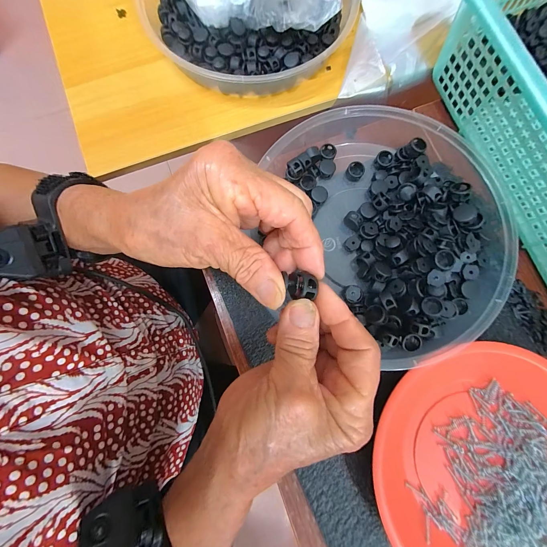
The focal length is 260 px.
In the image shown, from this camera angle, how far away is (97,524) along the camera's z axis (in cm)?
14.8

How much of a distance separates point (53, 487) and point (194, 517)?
96mm

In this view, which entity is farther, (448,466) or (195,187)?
(448,466)

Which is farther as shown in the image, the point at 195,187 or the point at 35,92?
the point at 35,92

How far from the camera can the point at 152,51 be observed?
1.005 feet

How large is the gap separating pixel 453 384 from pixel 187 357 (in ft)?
0.919

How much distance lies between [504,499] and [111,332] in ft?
1.228

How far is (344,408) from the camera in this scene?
0.133 metres

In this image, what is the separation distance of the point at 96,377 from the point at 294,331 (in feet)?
0.581

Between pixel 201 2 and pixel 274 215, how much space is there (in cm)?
29.9

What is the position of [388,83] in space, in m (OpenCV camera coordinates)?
(0.136, -0.224, 0.306)

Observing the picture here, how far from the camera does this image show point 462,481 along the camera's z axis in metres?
0.219

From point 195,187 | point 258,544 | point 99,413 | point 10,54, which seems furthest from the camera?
point 10,54

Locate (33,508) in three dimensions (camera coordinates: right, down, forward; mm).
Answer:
(-144, 141, 155)

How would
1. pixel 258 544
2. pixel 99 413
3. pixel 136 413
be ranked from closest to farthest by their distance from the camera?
pixel 99 413 < pixel 136 413 < pixel 258 544

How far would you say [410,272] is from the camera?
0.225 meters

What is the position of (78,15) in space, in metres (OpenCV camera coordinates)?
(-0.237, -0.312, 0.315)

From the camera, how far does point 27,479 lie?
15.7cm

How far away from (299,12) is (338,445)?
0.375 metres

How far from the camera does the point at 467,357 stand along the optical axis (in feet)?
0.727

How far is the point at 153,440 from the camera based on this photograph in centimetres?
26.7

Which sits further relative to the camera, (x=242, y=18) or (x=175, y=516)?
(x=242, y=18)

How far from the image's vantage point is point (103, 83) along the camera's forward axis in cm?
29.9
